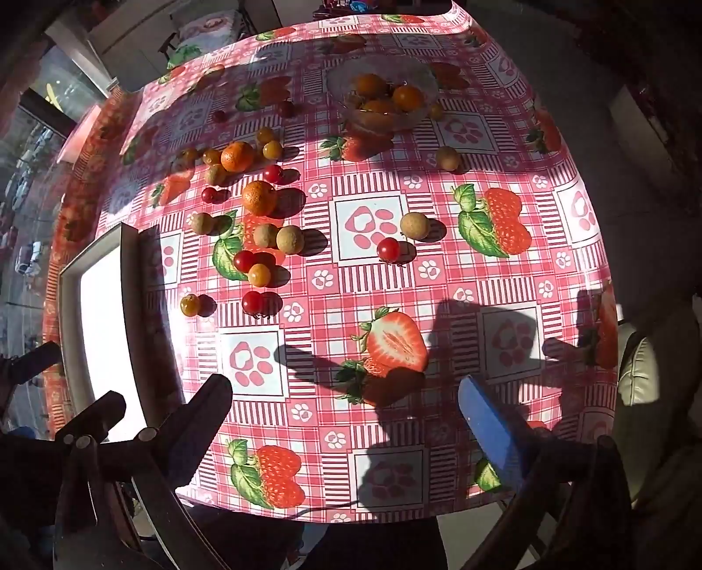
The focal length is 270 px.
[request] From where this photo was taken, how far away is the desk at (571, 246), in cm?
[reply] 21.2 centimetres.
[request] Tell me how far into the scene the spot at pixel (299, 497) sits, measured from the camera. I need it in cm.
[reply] 21.9 centimetres.
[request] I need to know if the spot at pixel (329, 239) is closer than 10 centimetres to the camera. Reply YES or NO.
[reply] NO.
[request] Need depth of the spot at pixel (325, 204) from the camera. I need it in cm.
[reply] 25.8 centimetres.
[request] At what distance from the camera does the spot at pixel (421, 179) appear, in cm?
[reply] 25.1 centimetres.
